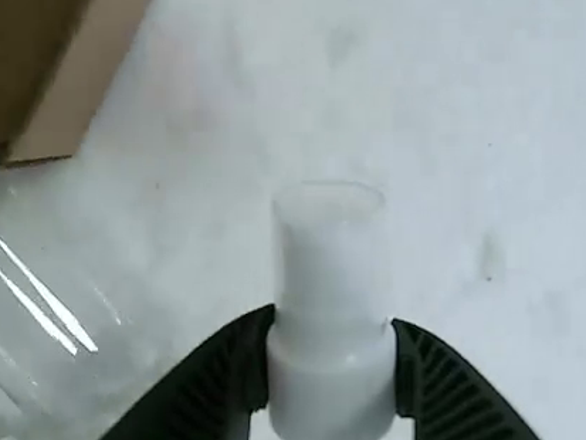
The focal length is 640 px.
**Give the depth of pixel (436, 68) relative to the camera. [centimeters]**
19.9 cm

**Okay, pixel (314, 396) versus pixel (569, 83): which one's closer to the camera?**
pixel (314, 396)

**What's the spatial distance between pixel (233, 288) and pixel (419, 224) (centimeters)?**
6.3 cm

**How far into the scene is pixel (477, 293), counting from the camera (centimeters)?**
20.5 cm

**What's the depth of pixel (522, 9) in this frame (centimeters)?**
19.7 cm

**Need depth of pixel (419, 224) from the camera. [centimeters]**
20.3 cm

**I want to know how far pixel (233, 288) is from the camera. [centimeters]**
20.6 cm

